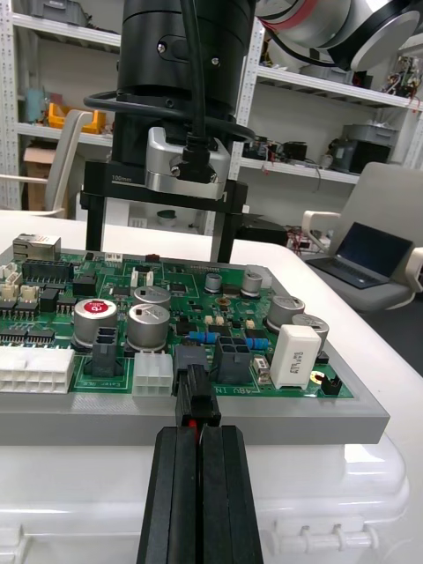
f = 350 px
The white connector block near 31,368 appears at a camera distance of 119 mm.
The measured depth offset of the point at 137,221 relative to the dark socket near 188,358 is 2599 mm.
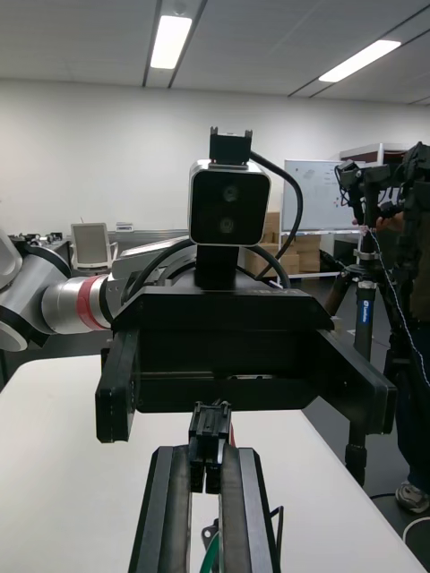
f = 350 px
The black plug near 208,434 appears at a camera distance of 100 mm.
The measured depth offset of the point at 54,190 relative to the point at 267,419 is 4135 mm.
